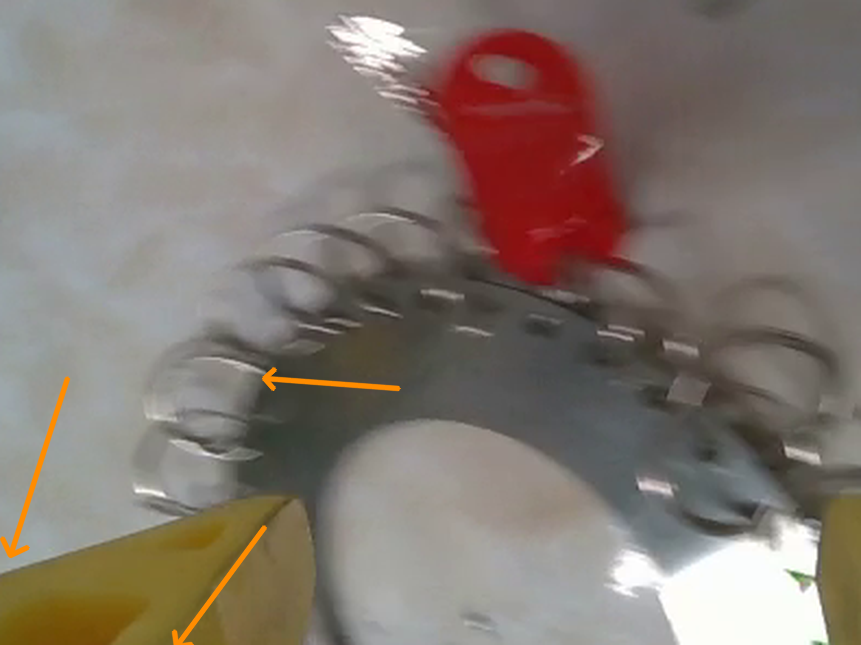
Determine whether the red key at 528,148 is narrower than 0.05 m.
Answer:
Yes.
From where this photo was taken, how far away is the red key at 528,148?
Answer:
0.120 m.
